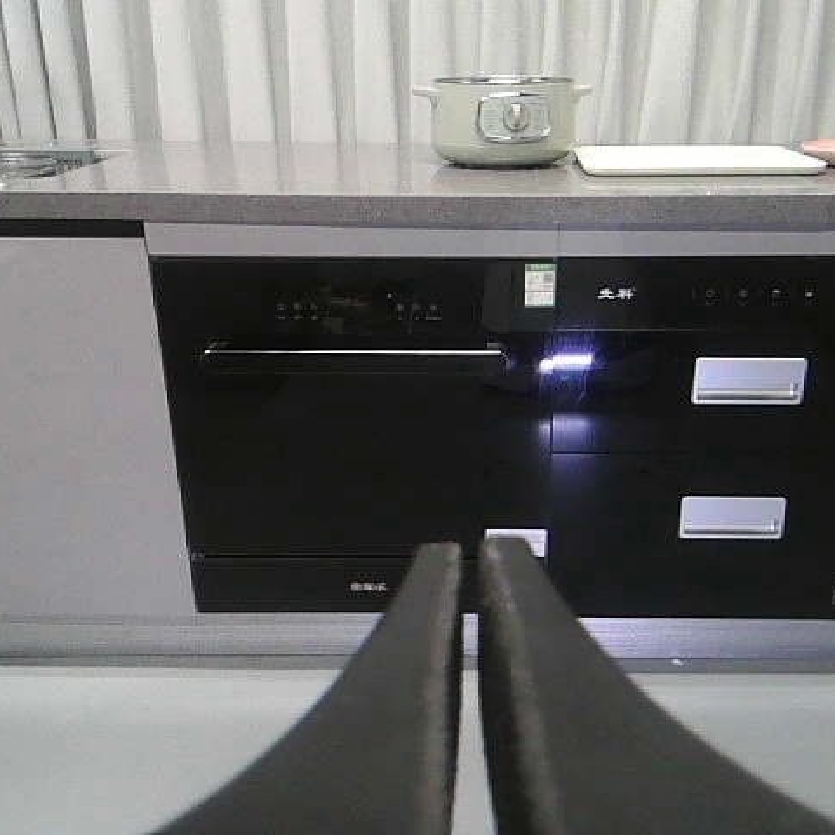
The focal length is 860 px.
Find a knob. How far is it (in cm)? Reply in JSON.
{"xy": [515, 113], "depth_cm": 134.3}
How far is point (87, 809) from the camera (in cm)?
121.6
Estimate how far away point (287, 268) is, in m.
1.24
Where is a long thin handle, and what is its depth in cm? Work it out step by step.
Location: (489, 360)
Edges: (200, 358), (512, 360)
Size in the image = sqrt((512 - 200)^2 + (360 - 358)^2) = 312 px
Actual size: about 45.6 cm
Depth = focal length * actual size / size in the image = 860 * 45.6 / 312 = 125.7 cm
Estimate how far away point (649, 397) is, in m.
1.31
